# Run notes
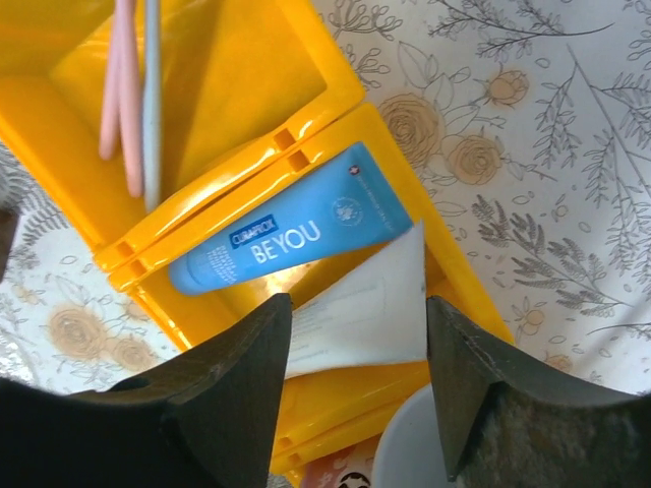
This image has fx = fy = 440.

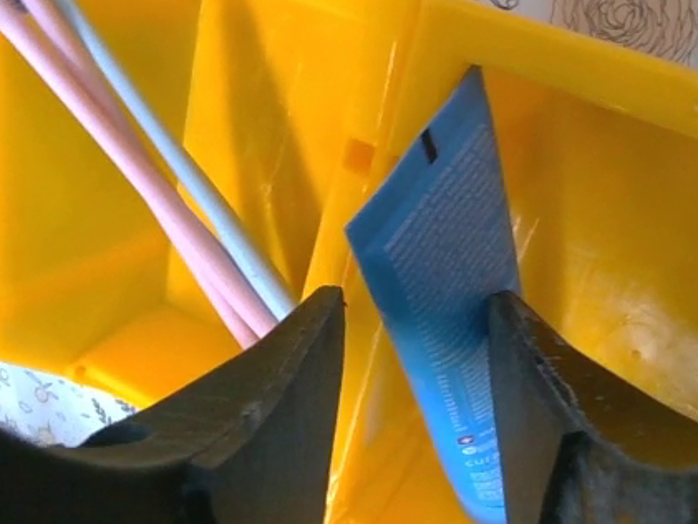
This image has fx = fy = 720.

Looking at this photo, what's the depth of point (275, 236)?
About 257 mm.

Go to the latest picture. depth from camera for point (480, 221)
About 139 mm.

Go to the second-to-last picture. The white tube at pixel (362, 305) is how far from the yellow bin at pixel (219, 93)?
About 140 mm.

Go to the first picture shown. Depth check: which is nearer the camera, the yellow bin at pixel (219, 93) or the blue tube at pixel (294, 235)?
The blue tube.

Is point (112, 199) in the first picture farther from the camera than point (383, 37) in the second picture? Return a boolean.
True

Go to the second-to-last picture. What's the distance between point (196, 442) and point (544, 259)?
About 231 mm.

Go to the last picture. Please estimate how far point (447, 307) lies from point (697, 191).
About 88 mm.

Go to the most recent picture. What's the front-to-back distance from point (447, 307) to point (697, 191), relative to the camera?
About 41 mm.

